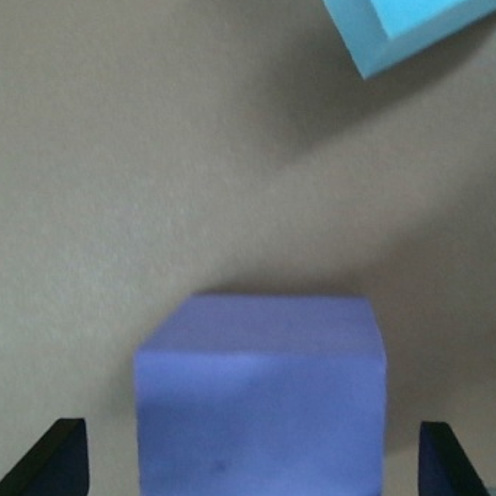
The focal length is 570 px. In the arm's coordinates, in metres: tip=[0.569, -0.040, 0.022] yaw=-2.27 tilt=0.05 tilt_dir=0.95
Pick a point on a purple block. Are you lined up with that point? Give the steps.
Purple block: at (259, 435)
Where the gripper would land: (252, 453)
Offset right in the image: about 0.005 m
Offset up in the image: about 0.020 m
Image right, in the arm's axes = (cos(yaw), sin(yaw)) = (cos(-2.27), sin(-2.27)) = (-0.644, -0.765)
Image up, in the arm's axes = (-sin(yaw), cos(yaw)) = (0.765, -0.644)
Move = offset right * image right + offset up * image up = 0.005 * (-0.644, -0.765) + 0.020 * (0.765, -0.644) = (0.012, -0.017) m
Target = tip + move = (0.569, -0.040) + (0.012, -0.017) = (0.581, -0.057) m
Length of the move = sqrt(0.012^2 + (-0.017)^2) = 0.021 m
Lined up (within 0.02 m)? 0.021 >= 0.02, so no
